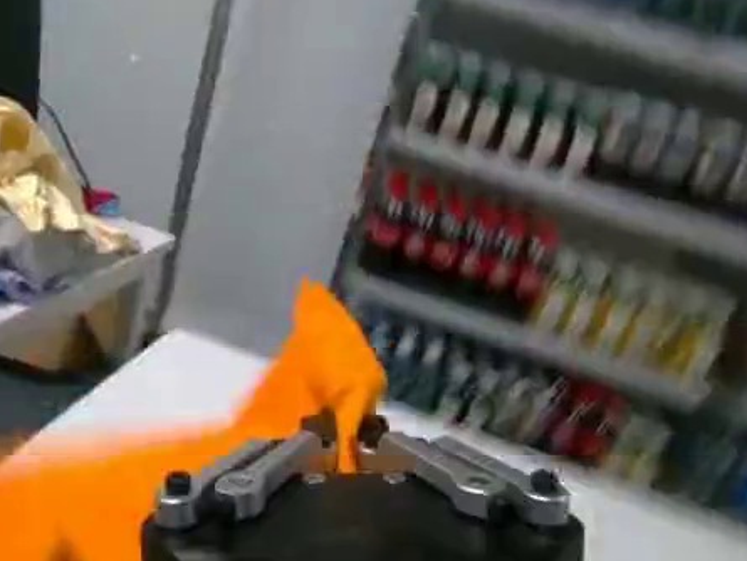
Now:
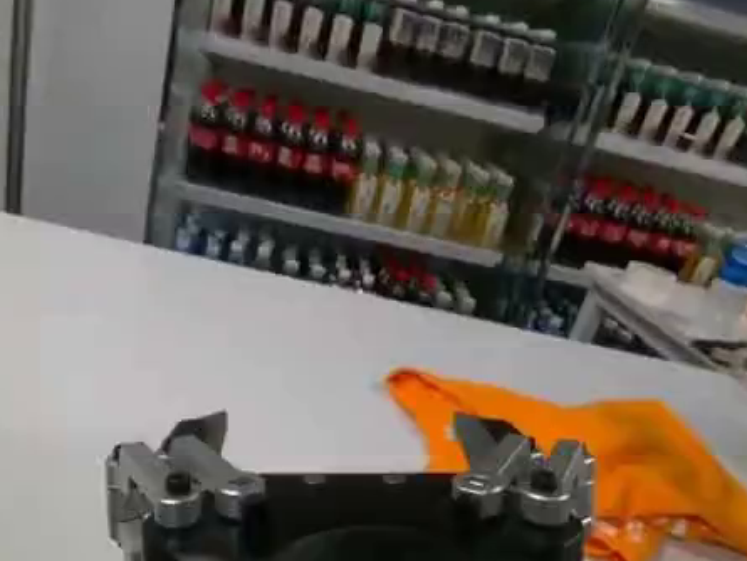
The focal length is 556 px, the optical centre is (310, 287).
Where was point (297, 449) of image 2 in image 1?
out of view
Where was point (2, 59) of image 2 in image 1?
[183, 127]
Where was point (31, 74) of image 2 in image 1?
[206, 142]
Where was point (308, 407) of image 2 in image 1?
out of view
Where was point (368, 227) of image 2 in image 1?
[551, 344]
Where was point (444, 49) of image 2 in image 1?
[664, 161]
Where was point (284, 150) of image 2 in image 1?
[469, 254]
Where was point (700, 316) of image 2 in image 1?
out of view
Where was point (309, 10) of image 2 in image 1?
[516, 111]
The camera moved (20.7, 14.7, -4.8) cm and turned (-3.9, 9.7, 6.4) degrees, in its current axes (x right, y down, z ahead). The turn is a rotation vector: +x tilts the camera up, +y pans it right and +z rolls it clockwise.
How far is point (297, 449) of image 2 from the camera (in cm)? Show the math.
In image 1: out of view, so can't triangulate
Estimated depth ≈ 41.7 cm
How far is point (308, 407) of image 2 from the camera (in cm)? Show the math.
In image 1: out of view, so can't triangulate
Estimated depth ≈ 47.4 cm
